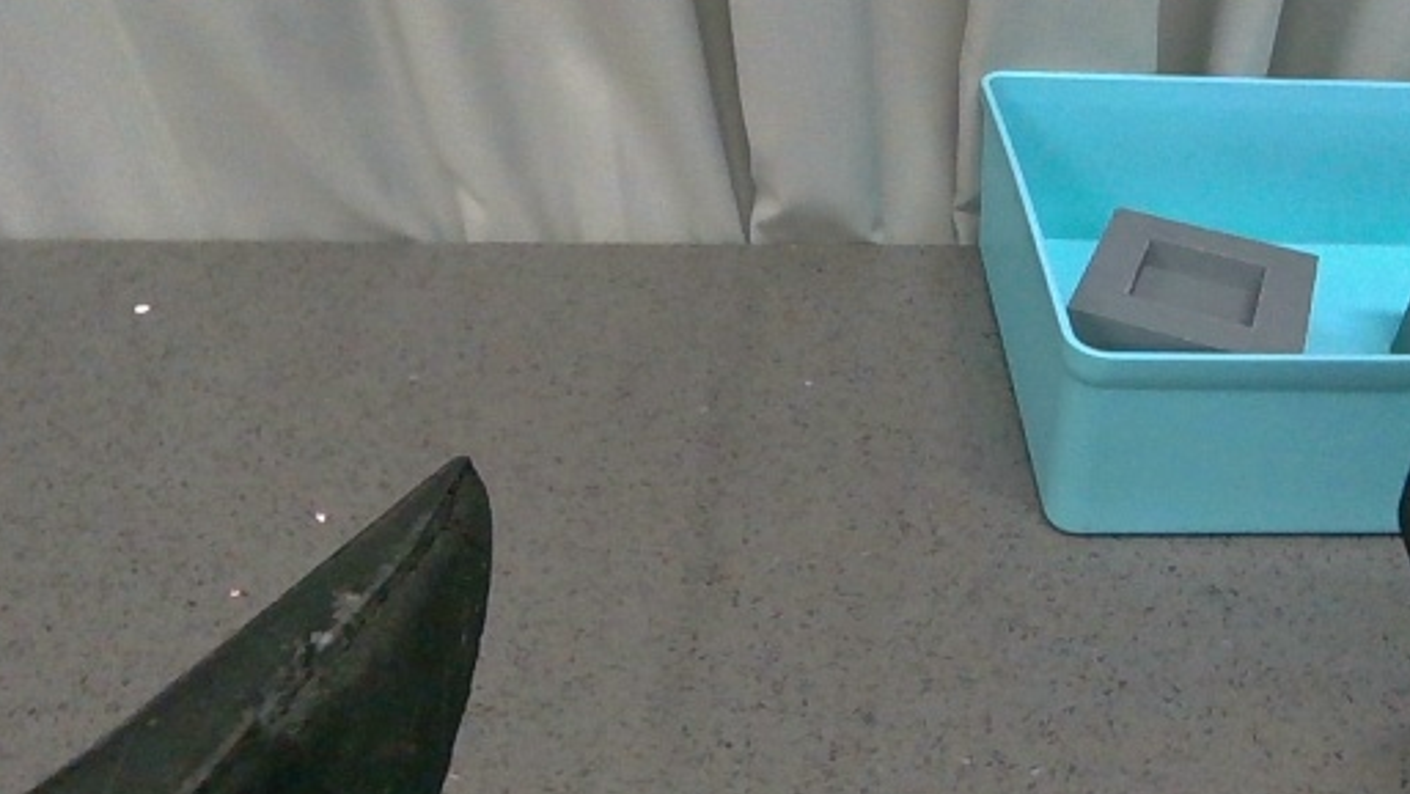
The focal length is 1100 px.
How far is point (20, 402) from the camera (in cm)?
49.8
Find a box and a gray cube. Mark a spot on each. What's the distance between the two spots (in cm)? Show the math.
Box: pixel (1062, 144), depth ≈ 59.9 cm
Gray cube: pixel (1185, 287), depth ≈ 47.2 cm
Gap across the image ≈ 8.2 cm
Depth gap = 59.9 - 47.2 = 12.7 cm
Distance = √(gap across the image² + depth gap²) = √(8.2² + 12.7²) = 15.1 cm
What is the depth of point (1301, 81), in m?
0.586
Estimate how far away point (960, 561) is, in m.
0.435
